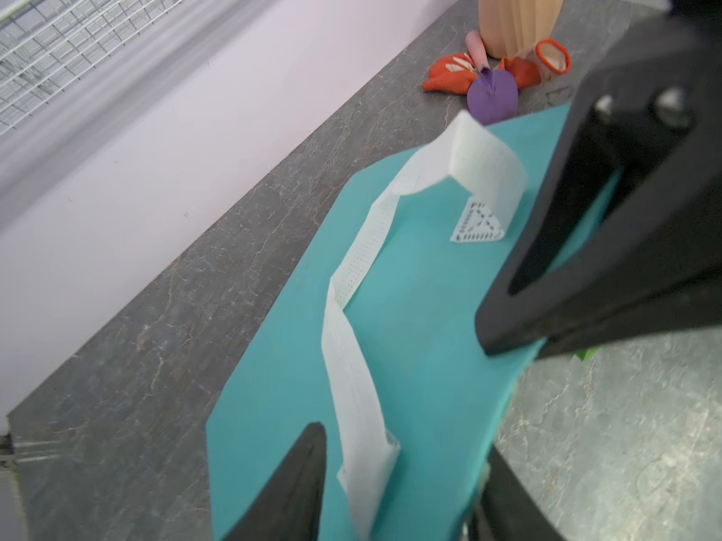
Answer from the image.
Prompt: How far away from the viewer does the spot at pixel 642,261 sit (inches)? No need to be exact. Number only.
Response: 2

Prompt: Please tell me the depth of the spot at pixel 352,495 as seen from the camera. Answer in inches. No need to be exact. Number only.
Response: 4

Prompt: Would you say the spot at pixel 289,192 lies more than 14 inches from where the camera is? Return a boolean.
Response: True

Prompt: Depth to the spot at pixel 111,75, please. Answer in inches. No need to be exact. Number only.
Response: 14

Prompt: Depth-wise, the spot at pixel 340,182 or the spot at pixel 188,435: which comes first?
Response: spot at pixel 188,435

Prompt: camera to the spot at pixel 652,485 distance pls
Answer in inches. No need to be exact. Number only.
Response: 10

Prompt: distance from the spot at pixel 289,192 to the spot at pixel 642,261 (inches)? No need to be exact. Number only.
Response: 19

